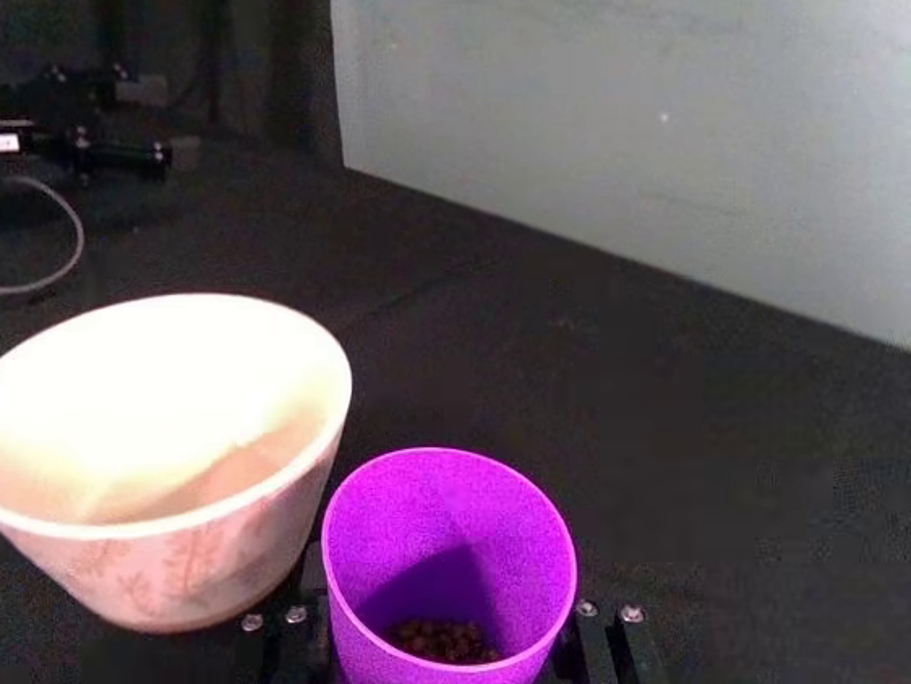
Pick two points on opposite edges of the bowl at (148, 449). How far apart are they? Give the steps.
Physical span ≈ 12.9 cm
Opposite edges: (48, 574), (279, 304)
Span in the image = √((279 - 48)² + (574 - 304)²) = 355 px
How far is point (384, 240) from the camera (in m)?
0.510
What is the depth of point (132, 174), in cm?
38.3
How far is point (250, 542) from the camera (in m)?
0.192
